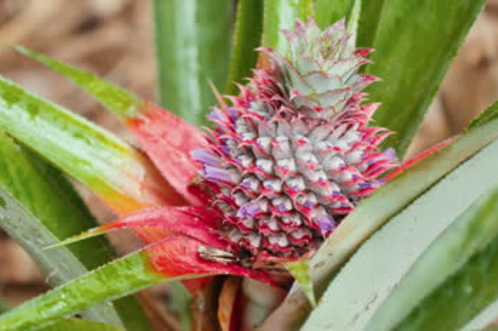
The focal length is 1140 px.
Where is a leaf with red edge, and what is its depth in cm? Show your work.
Location: (143, 126)
Endpoints: (17, 47), (204, 197)
Span in pixels = √((204 - 17)² + (197 - 47)²) = 240 px
Real span ≈ 11.1 cm
Depth = focal length × real span / span in pixels = 1140 × 11.1 / 240 = 52.7 cm
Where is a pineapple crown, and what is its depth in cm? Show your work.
Location: (320, 69)
Endpoints: (290, 32), (348, 103)
Span in pixels = √((348 - 290)² + (103 - 32)²) = 92 px
Real span ≈ 3.8 cm
Depth = focal length × real span / span in pixels = 1140 × 3.8 / 92 = 47.1 cm
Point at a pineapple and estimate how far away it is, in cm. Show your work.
Location: (294, 149)
Endpoints: (249, 266), (343, 23)
Span in pixels = √((343 - 249)² + (266 - 23)²) = 261 px
Real span ≈ 11.0 cm
Depth = focal length × real span / span in pixels = 1140 × 11.0 / 261 = 48.0 cm
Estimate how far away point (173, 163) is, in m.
0.52
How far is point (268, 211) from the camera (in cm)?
48.4
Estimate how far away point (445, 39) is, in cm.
54.2
